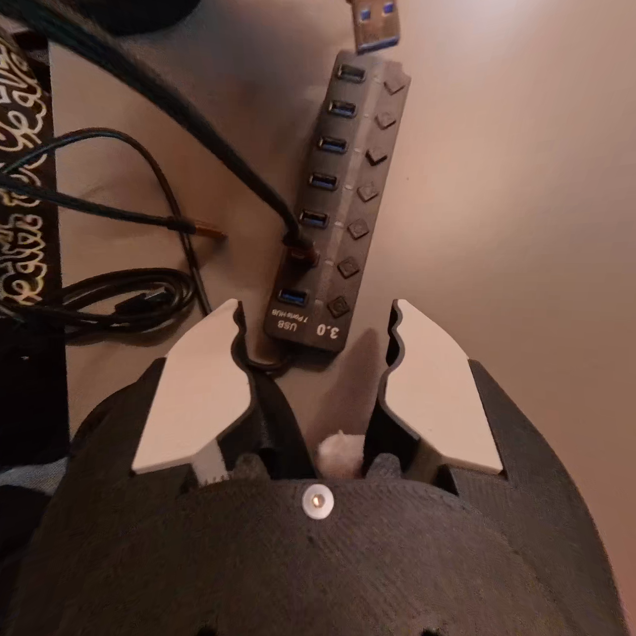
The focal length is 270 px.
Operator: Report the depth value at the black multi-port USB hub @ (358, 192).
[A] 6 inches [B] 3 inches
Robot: A
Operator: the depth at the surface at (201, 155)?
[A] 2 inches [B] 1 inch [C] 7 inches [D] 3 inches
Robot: C
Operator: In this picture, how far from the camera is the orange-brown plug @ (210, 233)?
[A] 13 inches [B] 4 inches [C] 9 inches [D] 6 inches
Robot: D
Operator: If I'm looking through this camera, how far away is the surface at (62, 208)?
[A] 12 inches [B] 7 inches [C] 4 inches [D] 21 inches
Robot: B
